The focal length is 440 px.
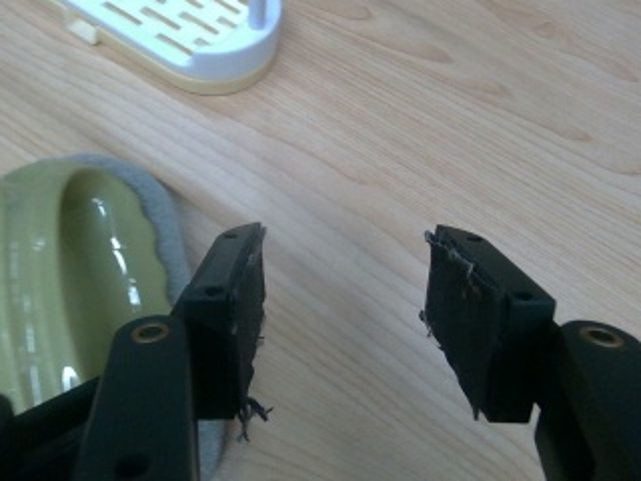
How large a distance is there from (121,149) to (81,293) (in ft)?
0.283

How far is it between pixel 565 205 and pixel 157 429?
222mm

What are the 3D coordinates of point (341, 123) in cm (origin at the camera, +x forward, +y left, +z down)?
(21.4, -1.0, -5.8)

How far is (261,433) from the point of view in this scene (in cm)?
16.1

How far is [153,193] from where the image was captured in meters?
0.165

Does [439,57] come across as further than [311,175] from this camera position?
Yes

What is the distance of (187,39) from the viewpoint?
0.203 metres

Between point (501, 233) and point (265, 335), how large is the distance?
0.392 feet

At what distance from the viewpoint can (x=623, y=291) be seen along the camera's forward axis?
0.207 metres

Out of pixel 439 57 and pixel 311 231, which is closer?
pixel 311 231

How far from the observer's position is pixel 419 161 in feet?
0.701

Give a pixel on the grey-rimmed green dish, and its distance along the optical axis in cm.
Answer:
[55, 275], 12.1 cm

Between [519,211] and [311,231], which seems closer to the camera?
[311,231]

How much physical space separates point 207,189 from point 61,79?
0.090 metres

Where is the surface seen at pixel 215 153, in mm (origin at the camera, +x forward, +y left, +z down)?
(198, 48, -40)

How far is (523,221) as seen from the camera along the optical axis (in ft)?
0.693

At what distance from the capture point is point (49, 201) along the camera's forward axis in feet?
0.417

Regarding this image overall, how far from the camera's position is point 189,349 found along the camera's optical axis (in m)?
0.068
